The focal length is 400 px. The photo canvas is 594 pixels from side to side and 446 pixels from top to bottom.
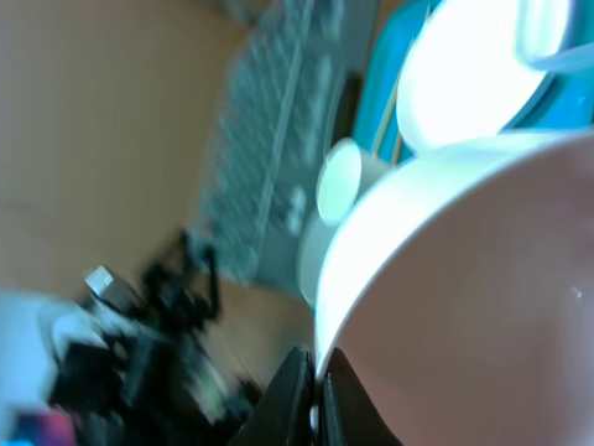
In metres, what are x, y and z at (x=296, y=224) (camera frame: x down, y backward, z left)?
(0.002, -0.524, 0.000)

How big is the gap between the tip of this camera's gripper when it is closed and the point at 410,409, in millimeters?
53

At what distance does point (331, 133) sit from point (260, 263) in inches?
7.84

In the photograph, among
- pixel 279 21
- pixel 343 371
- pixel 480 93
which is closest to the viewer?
pixel 343 371

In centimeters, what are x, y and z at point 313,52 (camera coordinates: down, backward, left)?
(-23.0, -54.0, -2.3)

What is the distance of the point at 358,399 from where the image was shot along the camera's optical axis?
67 millimetres

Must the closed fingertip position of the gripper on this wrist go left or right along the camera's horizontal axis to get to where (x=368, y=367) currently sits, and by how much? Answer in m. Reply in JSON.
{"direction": "right", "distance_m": 0.018}

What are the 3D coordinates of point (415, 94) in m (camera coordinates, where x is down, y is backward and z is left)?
(-0.137, -0.423, -0.127)

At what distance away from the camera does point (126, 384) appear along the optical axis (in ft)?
1.535

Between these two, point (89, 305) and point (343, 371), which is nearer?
point (343, 371)

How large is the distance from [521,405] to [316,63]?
1.634 ft

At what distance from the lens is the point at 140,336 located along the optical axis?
1.539 feet

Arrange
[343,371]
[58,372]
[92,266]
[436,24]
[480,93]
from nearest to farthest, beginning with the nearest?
[343,371], [480,93], [436,24], [58,372], [92,266]

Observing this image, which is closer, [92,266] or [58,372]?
[58,372]

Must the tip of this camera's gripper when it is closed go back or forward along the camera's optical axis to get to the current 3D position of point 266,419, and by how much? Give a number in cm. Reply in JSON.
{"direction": "back", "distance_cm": 3.3}

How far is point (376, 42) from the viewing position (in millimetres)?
564

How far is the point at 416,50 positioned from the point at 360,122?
137 millimetres

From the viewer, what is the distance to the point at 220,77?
1.051 m

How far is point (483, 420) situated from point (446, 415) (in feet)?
0.043

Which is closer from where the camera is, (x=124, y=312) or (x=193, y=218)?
(x=124, y=312)

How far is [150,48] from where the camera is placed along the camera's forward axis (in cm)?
98.3

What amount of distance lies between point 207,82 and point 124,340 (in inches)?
29.77

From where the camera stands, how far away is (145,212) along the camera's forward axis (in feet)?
3.286

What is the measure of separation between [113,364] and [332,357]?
0.457 metres

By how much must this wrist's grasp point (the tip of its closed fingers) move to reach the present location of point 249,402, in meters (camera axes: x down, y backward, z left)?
(0.235, -0.514, 0.075)

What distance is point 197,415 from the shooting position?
0.500 metres

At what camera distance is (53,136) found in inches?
36.37
